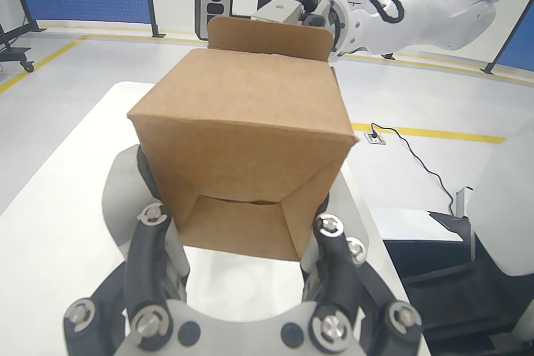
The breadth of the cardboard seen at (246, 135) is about 7.4 cm.
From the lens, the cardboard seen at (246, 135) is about 8.0 cm away.
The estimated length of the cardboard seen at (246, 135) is 11.5 cm.
